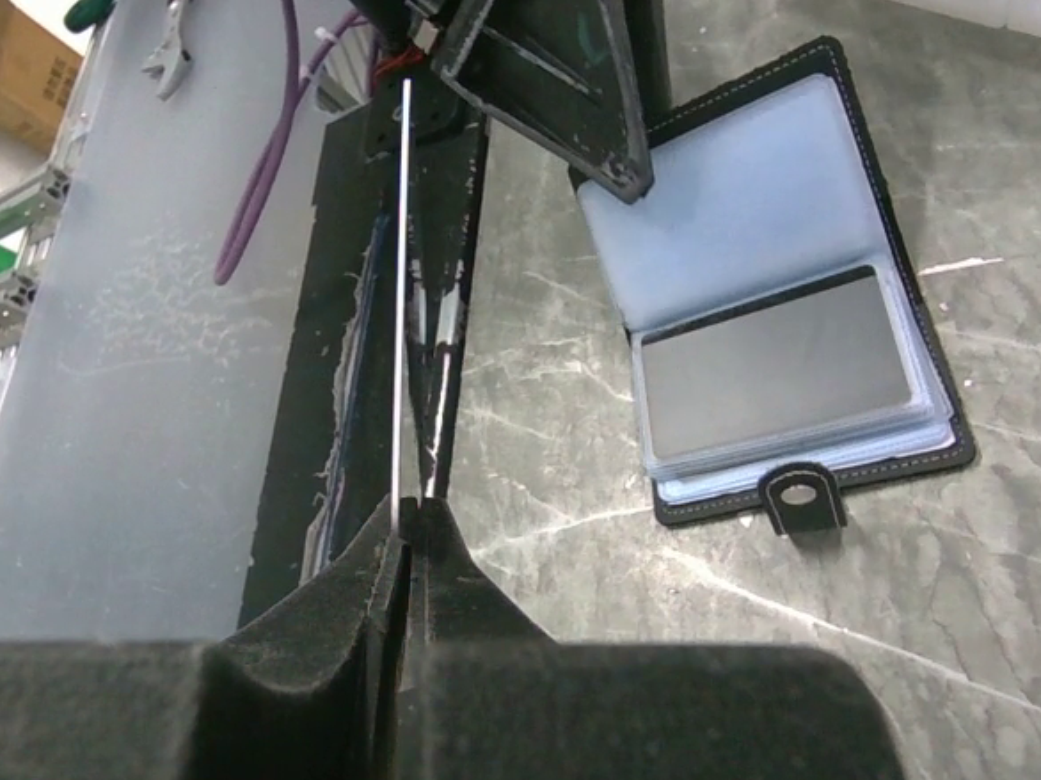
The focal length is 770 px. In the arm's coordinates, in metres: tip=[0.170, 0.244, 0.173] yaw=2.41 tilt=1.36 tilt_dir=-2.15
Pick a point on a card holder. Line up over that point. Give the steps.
Card holder: pixel (798, 404)
Spot straight below the gripper: (698, 635)
Error right in the image ≈ 0.050 m
Error up in the image ≈ 0.070 m
Image right, in the arm's axes = (cos(yaw), sin(yaw)) = (cos(2.41), sin(2.41)) = (-0.744, 0.668)
Image up, in the arm's axes = (-sin(yaw), cos(yaw)) = (-0.668, -0.744)
Move = error right * image right + error up * image up = 0.050 * (-0.744, 0.668) + 0.070 * (-0.668, -0.744) = (-0.084, -0.019) m
New position = tip + move = (0.170, 0.244) + (-0.084, -0.019) = (0.086, 0.225) m
Distance to move = sqrt((-0.084)^2 + (-0.019)^2) = 0.086 m
Lined up before moving (within 0.02 m)? 0.086 >= 0.02, so no
